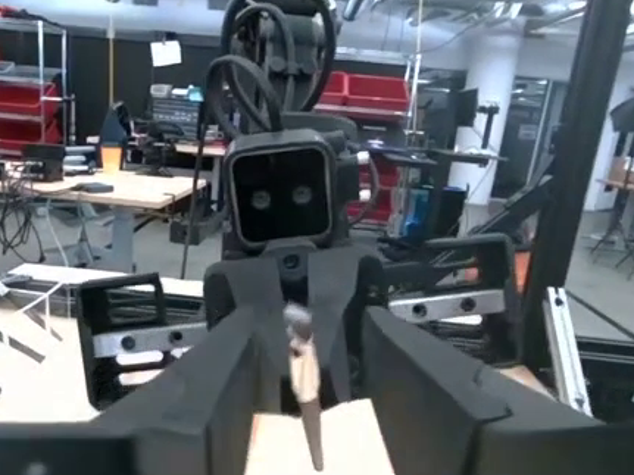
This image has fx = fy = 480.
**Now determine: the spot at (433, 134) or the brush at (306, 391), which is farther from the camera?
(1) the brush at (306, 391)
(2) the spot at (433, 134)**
2

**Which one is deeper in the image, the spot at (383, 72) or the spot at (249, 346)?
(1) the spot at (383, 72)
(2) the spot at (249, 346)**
1

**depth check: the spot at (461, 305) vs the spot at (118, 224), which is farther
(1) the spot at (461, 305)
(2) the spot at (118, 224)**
2

